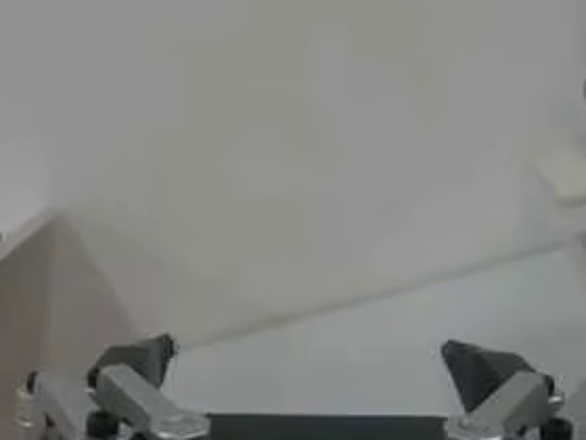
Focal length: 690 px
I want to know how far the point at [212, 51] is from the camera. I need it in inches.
26.5
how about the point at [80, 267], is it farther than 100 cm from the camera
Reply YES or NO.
NO
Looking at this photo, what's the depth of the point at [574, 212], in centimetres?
69.0
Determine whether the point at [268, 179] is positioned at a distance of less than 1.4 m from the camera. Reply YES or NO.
YES
